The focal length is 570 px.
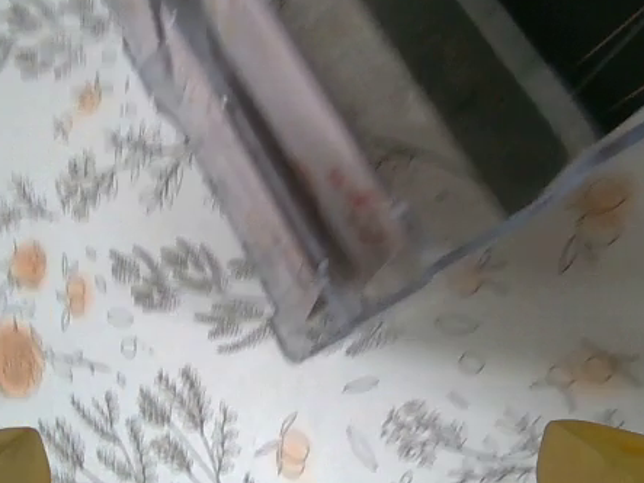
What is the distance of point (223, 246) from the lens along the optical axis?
0.620ft

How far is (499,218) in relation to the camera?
161 millimetres

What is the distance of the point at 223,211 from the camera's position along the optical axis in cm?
19.0

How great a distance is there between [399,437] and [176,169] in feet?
0.373

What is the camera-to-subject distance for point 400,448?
0.167 meters

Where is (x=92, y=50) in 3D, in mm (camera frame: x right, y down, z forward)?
(-88, -73, 211)

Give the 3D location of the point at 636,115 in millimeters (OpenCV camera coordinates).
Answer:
(82, -33, 152)

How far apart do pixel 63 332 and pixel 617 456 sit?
0.622ft

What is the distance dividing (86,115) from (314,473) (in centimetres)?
15.2

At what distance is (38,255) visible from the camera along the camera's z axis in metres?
0.215

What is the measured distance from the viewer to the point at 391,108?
0.562ft

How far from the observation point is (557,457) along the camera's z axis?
0.299 ft

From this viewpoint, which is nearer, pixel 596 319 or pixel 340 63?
pixel 596 319

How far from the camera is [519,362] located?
0.519 feet

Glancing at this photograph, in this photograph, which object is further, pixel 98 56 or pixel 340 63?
pixel 98 56

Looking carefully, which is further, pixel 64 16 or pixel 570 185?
pixel 64 16

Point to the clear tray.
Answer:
(500, 227)

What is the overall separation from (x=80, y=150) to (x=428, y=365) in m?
0.148
